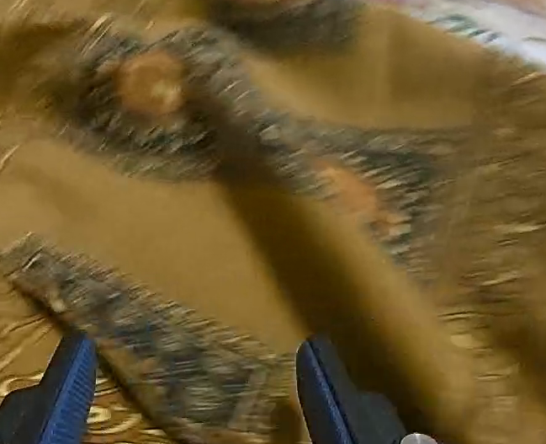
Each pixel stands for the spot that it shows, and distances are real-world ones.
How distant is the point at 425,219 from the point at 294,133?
6.0 cm

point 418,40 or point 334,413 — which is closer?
point 334,413

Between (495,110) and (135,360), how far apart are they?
0.164 metres

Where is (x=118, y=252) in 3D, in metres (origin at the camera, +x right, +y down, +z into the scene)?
(-0.052, 0.010, 0.170)

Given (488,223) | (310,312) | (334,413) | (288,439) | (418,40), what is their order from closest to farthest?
(334,413), (288,439), (310,312), (488,223), (418,40)

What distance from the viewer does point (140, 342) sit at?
0.145 meters

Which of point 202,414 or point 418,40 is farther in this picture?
point 418,40

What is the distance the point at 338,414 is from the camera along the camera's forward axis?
88mm

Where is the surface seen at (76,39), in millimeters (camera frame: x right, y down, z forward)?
(-93, -89, 227)

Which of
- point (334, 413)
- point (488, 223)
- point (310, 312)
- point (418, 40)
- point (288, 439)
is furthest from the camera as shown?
point (418, 40)

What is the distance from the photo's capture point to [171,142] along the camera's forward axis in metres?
0.206

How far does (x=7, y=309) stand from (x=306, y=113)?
15.2cm

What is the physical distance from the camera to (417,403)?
0.135 meters

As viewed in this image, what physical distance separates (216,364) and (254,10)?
19.7cm

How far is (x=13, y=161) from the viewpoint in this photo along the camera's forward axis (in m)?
0.201

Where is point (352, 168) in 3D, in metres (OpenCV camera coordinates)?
(0.033, -0.022, 0.212)

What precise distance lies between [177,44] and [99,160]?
0.067 meters

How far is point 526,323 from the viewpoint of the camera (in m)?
0.151

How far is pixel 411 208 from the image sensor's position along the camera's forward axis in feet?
0.639

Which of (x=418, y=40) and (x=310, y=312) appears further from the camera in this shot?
(x=418, y=40)

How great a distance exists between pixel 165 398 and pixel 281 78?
164 mm

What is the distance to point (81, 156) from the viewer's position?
0.686 feet

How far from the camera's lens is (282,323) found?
16.0cm
